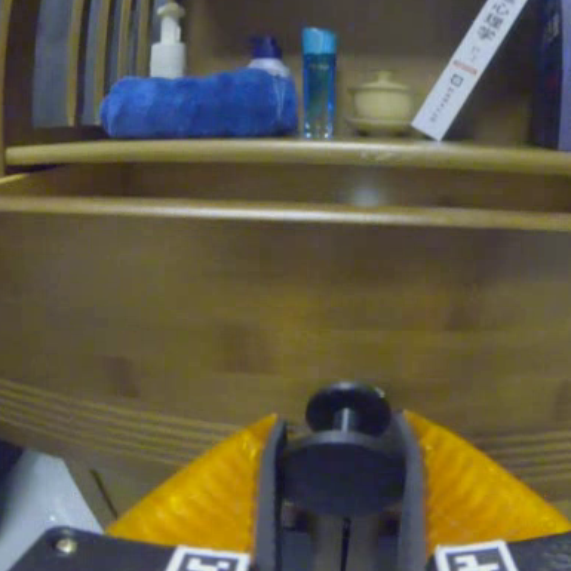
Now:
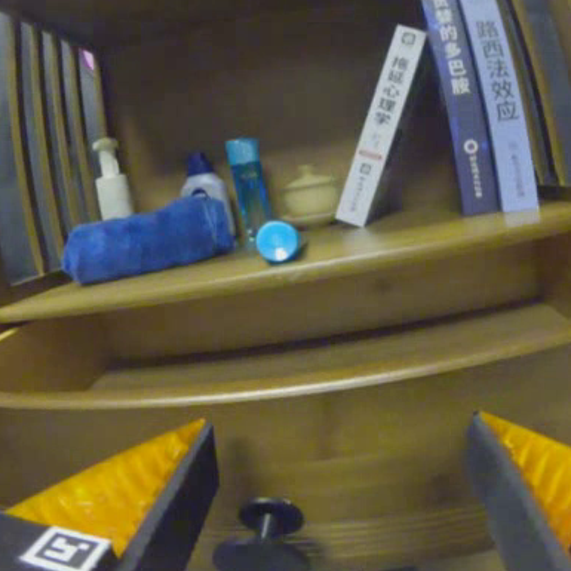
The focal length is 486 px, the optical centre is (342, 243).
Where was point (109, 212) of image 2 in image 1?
[160, 75]
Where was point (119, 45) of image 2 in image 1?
out of view
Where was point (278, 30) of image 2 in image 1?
out of view
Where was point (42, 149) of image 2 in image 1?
[105, 2]
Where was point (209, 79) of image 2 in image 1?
out of view
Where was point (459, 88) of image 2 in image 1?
out of view
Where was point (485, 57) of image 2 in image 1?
out of view
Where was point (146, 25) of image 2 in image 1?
out of view
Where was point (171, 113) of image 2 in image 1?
out of view
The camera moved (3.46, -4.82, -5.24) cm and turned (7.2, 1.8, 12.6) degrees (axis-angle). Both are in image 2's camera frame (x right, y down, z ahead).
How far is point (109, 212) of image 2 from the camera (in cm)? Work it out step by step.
Same point in image 1: (160, 75)
Lens distortion: too large to triangulate
Depth by eye ≈ 58.1 cm
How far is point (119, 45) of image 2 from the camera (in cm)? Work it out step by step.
Same point in image 1: out of view, so can't triangulate
Depth by eye ≈ 63.3 cm
